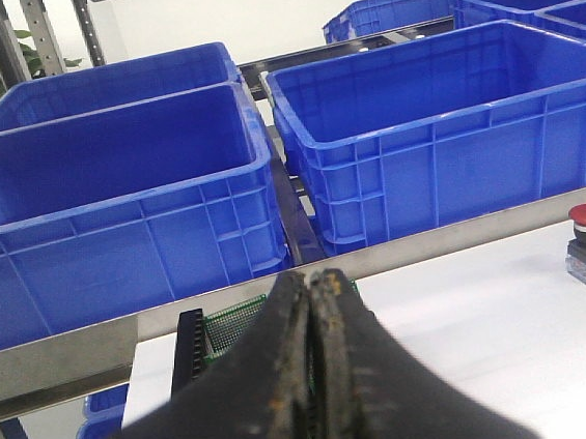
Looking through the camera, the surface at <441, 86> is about eighty-six centimetres away.
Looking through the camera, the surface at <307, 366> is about ten centimetres away.
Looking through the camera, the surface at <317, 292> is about eleven centimetres away.
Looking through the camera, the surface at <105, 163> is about eighty-one centimetres away.
